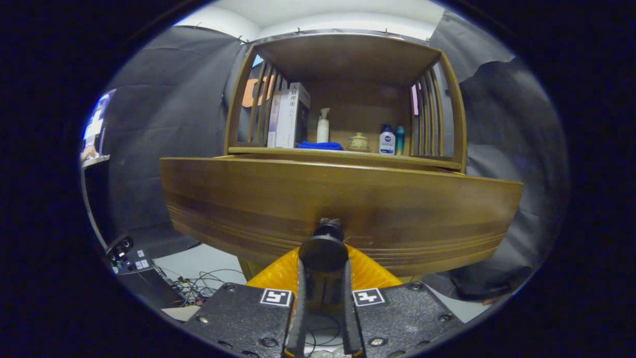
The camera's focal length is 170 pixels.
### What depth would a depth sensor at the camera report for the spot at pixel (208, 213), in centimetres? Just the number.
16.1

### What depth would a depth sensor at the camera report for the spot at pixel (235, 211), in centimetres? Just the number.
15.2

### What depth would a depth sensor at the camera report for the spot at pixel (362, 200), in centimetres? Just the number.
13.0

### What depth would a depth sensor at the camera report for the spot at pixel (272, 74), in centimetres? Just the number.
50.3

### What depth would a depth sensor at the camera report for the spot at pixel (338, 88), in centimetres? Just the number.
60.3

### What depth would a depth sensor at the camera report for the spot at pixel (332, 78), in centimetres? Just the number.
57.5

